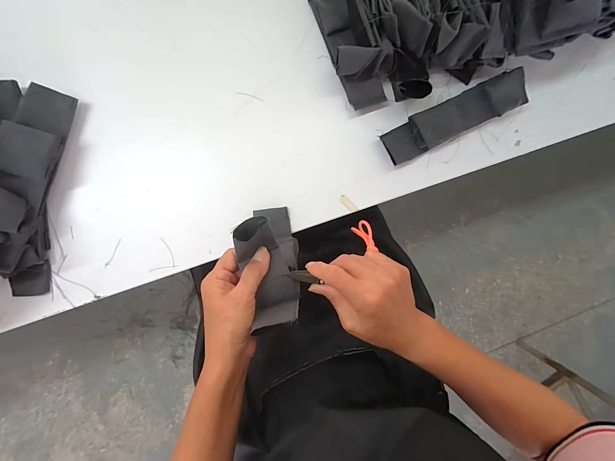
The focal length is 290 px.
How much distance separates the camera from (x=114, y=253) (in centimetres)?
33.8

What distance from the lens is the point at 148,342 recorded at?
43.03 inches

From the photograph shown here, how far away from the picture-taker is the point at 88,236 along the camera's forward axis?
333 mm

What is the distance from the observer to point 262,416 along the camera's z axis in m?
0.31

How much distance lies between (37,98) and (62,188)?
0.10 meters

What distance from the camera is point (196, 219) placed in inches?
13.75

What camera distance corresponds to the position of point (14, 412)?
1118 millimetres

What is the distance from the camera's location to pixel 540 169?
1230 millimetres

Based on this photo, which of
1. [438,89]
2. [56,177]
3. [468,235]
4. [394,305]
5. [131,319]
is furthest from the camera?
[468,235]

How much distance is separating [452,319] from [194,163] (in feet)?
4.04

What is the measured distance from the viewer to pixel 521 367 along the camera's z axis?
123.0 centimetres

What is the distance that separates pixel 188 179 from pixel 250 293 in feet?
0.57

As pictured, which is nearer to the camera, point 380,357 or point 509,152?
point 380,357

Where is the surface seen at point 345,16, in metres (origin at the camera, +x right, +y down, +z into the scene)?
(0.046, -0.258, 0.344)

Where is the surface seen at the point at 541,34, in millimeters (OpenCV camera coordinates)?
(257, -216, 314)

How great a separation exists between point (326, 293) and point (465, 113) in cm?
29.0

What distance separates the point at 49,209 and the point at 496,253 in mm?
1437

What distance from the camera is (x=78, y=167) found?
325 millimetres

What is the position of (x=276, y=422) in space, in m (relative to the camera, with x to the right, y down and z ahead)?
(-0.033, 0.200, 0.297)

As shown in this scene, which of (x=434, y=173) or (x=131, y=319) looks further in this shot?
(x=131, y=319)

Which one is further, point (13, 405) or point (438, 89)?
point (13, 405)

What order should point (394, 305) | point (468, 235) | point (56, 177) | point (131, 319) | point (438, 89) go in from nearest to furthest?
point (394, 305)
point (56, 177)
point (438, 89)
point (131, 319)
point (468, 235)

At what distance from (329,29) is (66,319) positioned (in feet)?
4.39
